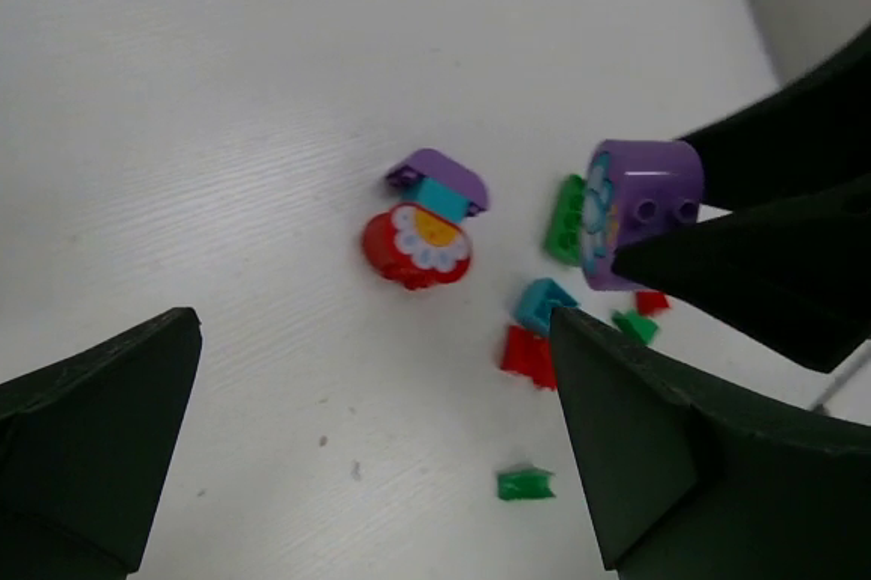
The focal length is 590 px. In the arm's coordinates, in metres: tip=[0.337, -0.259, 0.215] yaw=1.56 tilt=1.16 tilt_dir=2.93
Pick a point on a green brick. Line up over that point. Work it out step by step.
Green brick: pixel (561, 243)
Where the gripper would land: (228, 359)
Error right in the image ≈ 0.228 m
Error up in the image ≈ 0.086 m
Image right, in the arm's axes = (cos(yaw), sin(yaw)) = (cos(1.56), sin(1.56)) = (0.011, 1.000)
Image up, in the arm's axes = (-sin(yaw), cos(yaw)) = (-1.000, 0.011)
Move = error right * image right + error up * image up = 0.228 * (0.011, 1.000) + 0.086 * (-1.000, 0.011) = (-0.083, 0.229) m
Goal = tip + move = (0.337, -0.259) + (-0.083, 0.229) = (0.254, -0.030) m
Length of the move = sqrt((-0.083)^2 + 0.229^2) = 0.244 m
Already lined up (within 0.02 m)? 0.244 >= 0.02, so no
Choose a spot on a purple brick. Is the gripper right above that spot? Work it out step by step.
Purple brick: pixel (645, 186)
Where the gripper would land: (228, 359)
Error right in the image ≈ 0.118 m
Error up in the image ≈ 0.057 m
Image right, in the arm's axes = (cos(yaw), sin(yaw)) = (cos(1.56), sin(1.56)) = (0.011, 1.000)
Image up, in the arm's axes = (-sin(yaw), cos(yaw)) = (-1.000, 0.011)
Move = error right * image right + error up * image up = 0.118 * (0.011, 1.000) + 0.057 * (-1.000, 0.011) = (-0.056, 0.119) m
Goal = tip + move = (0.337, -0.259) + (-0.056, 0.119) = (0.281, -0.140) m
Length of the move = sqrt((-0.056)^2 + 0.119^2) = 0.132 m
Lined up (within 0.02 m)? 0.132 >= 0.02, so no
